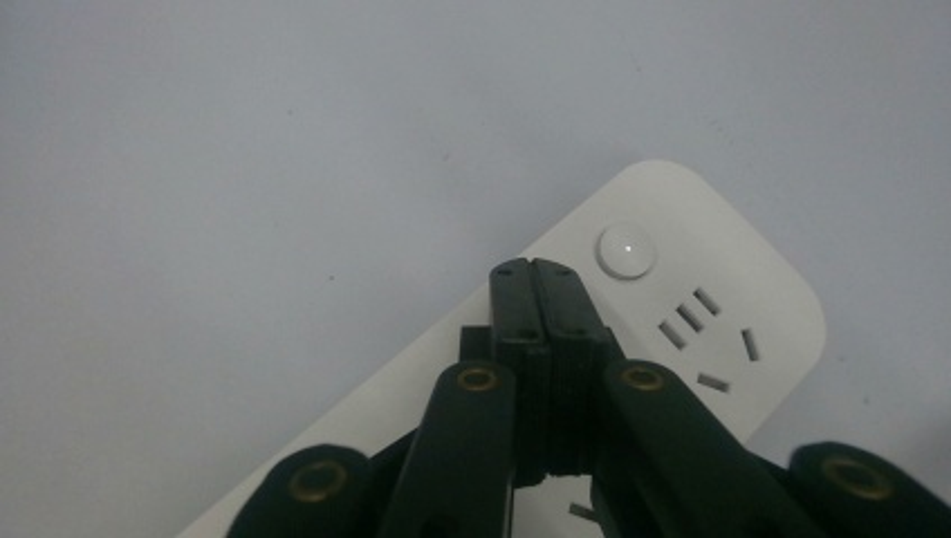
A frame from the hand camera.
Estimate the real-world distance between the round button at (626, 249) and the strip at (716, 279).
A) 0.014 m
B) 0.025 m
B)
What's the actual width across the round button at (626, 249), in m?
0.015 m.
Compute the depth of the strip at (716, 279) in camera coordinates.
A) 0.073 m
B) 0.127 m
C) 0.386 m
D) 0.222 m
B)
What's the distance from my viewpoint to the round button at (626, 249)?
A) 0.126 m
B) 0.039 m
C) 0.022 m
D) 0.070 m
A)
